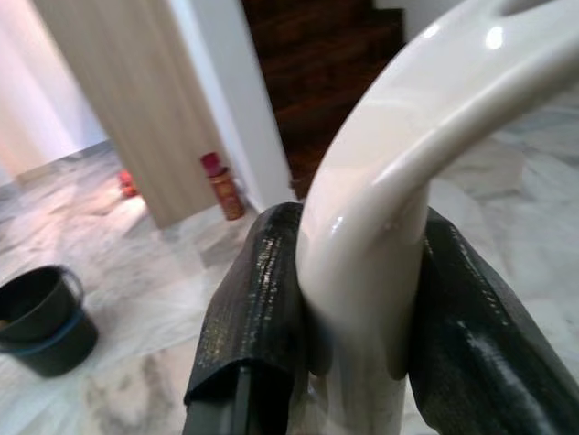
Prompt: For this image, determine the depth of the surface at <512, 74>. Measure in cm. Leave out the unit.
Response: 6.4

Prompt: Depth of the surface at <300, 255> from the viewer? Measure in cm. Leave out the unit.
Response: 6.2

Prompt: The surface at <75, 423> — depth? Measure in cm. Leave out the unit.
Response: 100.9

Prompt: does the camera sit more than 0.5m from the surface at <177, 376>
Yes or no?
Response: Yes.

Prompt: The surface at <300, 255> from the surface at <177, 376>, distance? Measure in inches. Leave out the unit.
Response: 43.9

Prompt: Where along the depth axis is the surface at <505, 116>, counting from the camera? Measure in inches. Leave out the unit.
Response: 2.9

